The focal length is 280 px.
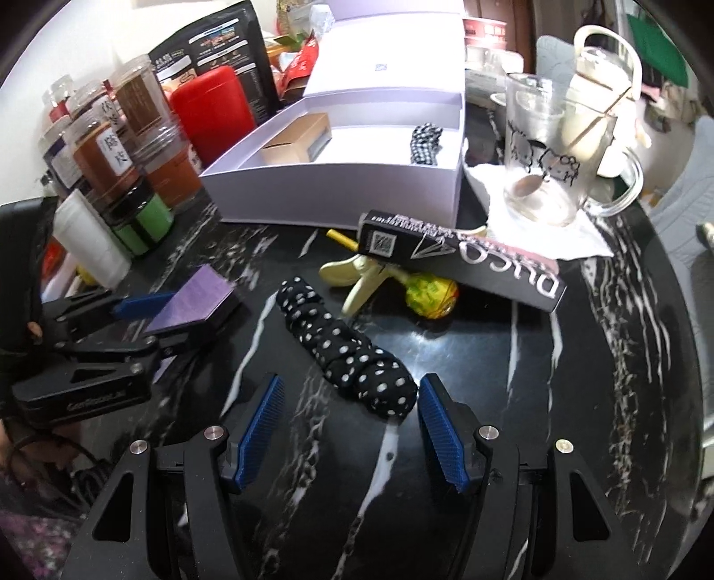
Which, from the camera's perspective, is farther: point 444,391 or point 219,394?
point 219,394

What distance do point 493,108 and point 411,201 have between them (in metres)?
0.364

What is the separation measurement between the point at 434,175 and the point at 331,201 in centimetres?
7.7

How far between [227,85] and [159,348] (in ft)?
1.088

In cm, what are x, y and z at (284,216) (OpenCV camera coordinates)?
(-5.6, -7.4, 21.8)

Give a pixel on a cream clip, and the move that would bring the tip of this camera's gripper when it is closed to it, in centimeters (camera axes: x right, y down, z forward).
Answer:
(357, 277), offset (0.3, -5.3, 3.5)

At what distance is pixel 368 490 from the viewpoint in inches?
4.23

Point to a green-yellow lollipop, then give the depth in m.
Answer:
(431, 295), 0.133 m

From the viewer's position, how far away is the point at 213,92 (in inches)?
9.24

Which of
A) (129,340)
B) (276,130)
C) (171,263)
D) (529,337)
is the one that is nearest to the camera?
(529,337)

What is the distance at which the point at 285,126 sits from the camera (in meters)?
0.292

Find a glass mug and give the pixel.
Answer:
(549, 165)

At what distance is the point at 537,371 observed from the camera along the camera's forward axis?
120 mm

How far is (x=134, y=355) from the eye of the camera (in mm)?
110

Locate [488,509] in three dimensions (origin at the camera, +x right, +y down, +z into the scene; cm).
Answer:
(3.2, 4.8, 4.5)

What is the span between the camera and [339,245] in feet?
0.651

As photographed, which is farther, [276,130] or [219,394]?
[276,130]

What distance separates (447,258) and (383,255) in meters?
0.031

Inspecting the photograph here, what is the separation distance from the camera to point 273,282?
19.1 cm

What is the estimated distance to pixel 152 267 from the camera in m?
0.243

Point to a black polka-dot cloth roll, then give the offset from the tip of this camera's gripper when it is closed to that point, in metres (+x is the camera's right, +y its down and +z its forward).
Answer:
(348, 348), offset (-0.002, -0.015, 0.006)
